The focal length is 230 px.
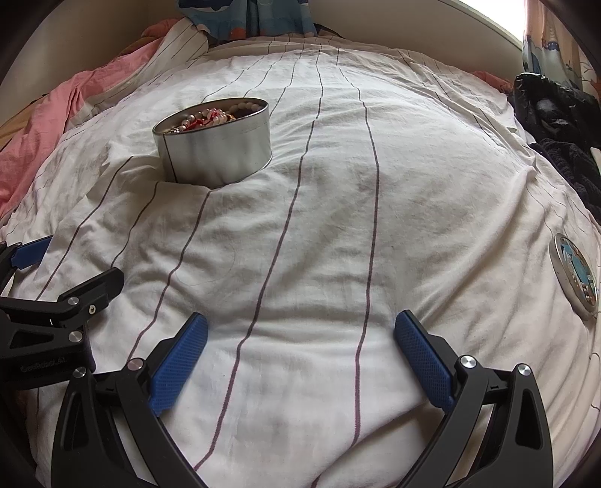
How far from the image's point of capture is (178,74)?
0.425m

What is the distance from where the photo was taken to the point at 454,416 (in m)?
0.040

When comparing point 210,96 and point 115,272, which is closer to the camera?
point 115,272

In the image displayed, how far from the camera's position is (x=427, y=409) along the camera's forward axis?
0.234 feet

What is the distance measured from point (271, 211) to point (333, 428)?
0.119m

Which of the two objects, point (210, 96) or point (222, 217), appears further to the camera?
point (210, 96)

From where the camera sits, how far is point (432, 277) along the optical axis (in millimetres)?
114

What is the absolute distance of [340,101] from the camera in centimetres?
24.4

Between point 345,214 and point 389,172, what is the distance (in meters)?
0.052

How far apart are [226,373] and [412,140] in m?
0.230

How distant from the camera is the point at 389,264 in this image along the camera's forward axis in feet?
0.397

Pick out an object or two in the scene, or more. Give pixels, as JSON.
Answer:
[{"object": "flat round lid", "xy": [574, 278]}]

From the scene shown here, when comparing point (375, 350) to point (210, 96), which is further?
point (210, 96)

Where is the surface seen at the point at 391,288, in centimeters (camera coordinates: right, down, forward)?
(4.7, 1.9, 11.4)

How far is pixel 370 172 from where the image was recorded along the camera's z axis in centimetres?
14.9

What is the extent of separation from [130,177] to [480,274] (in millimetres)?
264

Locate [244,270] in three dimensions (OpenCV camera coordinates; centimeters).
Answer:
(-3.0, 1.0, 12.0)

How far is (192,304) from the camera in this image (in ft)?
0.365
